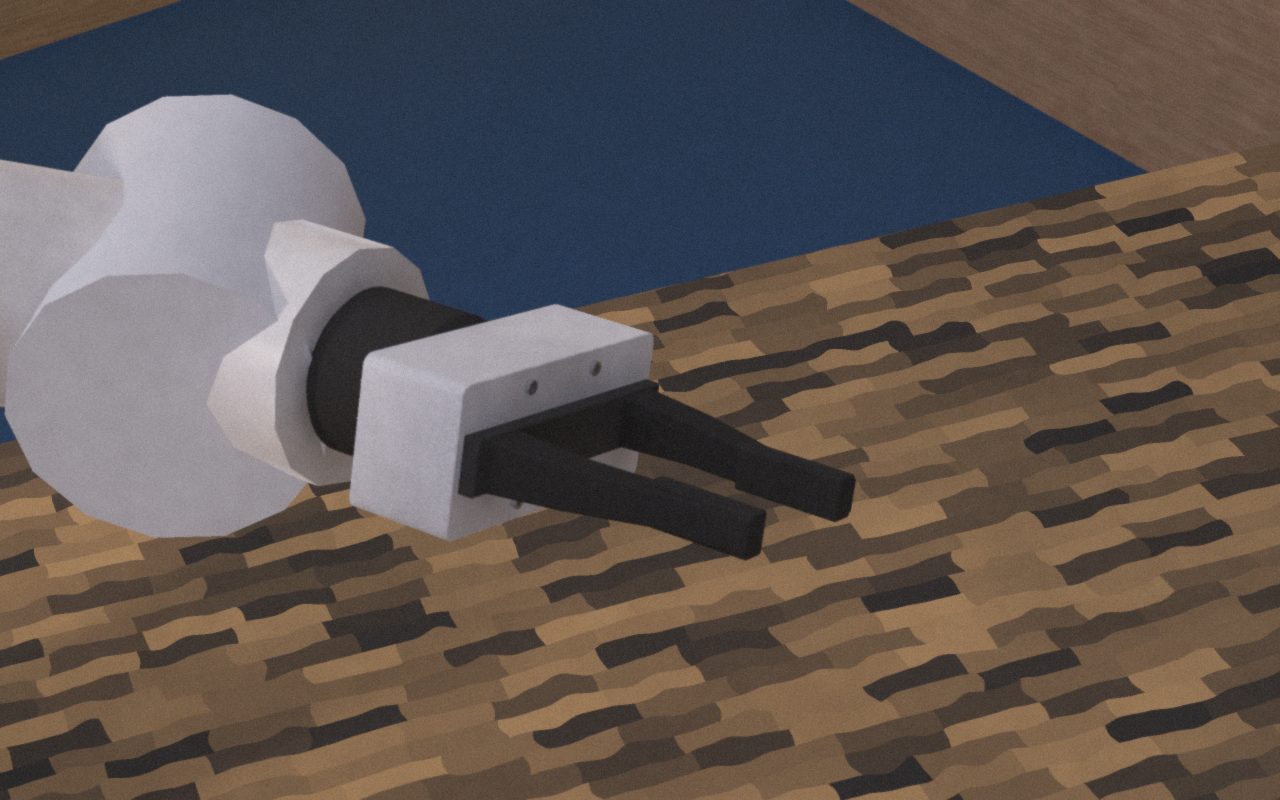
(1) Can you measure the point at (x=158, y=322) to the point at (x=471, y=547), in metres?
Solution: 0.350 meters
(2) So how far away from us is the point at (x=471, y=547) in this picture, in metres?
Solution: 1.207 meters
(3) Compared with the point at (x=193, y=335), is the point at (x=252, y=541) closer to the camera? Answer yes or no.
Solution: no
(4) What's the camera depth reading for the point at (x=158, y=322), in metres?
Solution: 0.877 meters
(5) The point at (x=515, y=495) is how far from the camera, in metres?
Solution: 0.826 meters
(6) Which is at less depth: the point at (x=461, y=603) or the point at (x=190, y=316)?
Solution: the point at (x=190, y=316)
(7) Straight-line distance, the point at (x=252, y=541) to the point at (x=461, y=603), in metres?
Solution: 0.103 meters
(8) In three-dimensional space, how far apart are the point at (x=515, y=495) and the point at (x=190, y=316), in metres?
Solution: 0.126 meters
